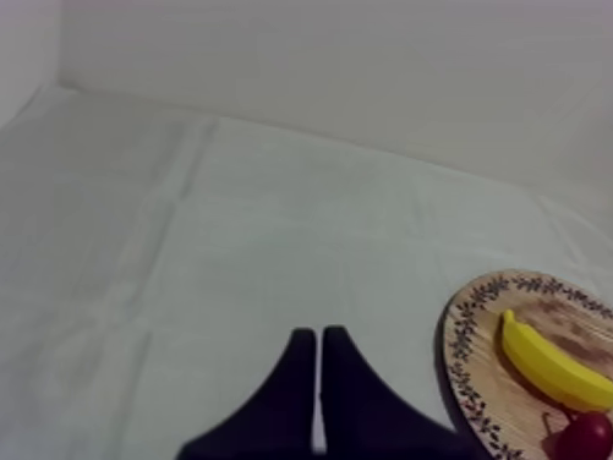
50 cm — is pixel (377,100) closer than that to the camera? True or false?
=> False
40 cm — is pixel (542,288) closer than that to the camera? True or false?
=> False
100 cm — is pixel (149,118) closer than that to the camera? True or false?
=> True
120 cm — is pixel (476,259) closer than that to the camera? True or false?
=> True
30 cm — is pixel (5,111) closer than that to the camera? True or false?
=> False
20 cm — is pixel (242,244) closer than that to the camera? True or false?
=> False
